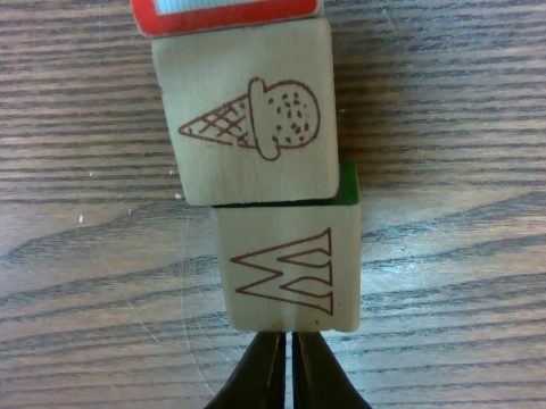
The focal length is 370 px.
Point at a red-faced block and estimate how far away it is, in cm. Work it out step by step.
Pixel: (167, 17)
Endpoints: (135, 18), (292, 18)
Size in the image = 292 - 135 = 157 px
Actual size ≈ 2.5 cm
Distance = focal length · actual size / size in the image = 370 · 2.5 / 157 = 5.9 cm
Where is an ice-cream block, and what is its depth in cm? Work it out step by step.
Pixel: (246, 77)
Endpoints: (240, 28), (256, 201)
Size in the image = √((256 - 240)² + (201 - 28)²) = 174 px
Actual size ≈ 2.9 cm
Distance = focal length · actual size / size in the image = 370 · 2.9 / 174 = 6.2 cm
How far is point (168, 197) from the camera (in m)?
0.105
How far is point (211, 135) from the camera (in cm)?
6.5
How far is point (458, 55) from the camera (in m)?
0.083
